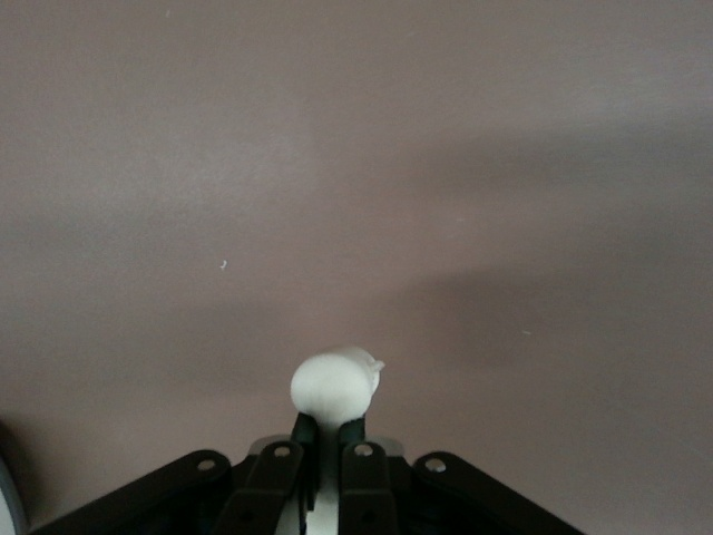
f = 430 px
- What distance separates the spot at pixel x=5, y=330 from the camera? Roughly is fine.
- 299 mm
- Could you estimate how far the point @ x=334, y=385 is from the camera? Roughly is fine.
- 140 mm
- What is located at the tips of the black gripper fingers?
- A white, rounded object
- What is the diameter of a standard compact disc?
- 12 centimetres
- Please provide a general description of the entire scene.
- A black mechanical gripper extends from the bottom of the view, with a white, rounded object at its fingertips. Behind it is a plain, brownish-grey surface with soft shadows and a few tiny pale flecks. Part of a pale, curved object is visible at the lower left edge.
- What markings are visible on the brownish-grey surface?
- A few tiny pale flecks
